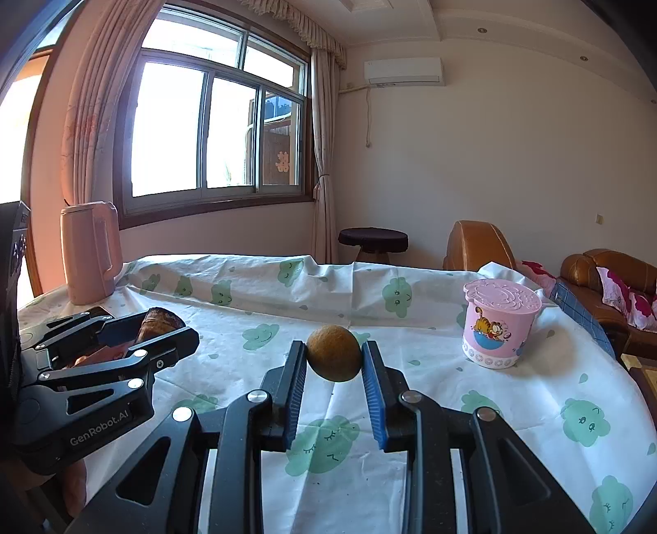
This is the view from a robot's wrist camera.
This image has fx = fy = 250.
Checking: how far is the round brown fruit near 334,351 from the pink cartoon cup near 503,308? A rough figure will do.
About 21 cm

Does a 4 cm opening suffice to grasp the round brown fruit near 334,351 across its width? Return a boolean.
True

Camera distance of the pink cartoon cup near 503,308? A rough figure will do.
About 22 cm

